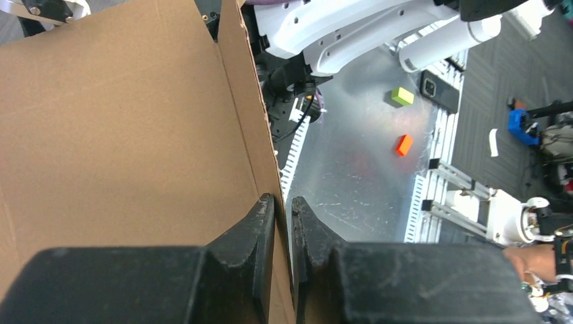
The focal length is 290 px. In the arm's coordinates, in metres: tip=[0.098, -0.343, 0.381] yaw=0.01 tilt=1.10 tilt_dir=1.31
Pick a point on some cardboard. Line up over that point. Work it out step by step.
Cardboard: pixel (138, 163)
Going straight down, the gripper lands at: (177, 207)
Error right in the picture: about -0.066 m
Error up in the picture: about 0.024 m
Picture right, in the arm's axes = (cos(yaw), sin(yaw)) = (cos(0.01), sin(0.01)) = (1.000, 0.010)
Picture up, in the arm's axes = (-sin(yaw), cos(yaw)) = (-0.010, 1.000)
Move = error right * picture right + error up * picture up = -0.066 * (1.000, 0.010) + 0.024 * (-0.010, 1.000) = (-0.066, 0.023) m
Target = tip + move = (0.098, -0.343) + (-0.066, 0.023) = (0.032, -0.320) m
Distance to move = sqrt((-0.066)^2 + 0.023^2) = 0.070 m
Lined up before the move (within 0.02 m)? 0.070 >= 0.02, so no
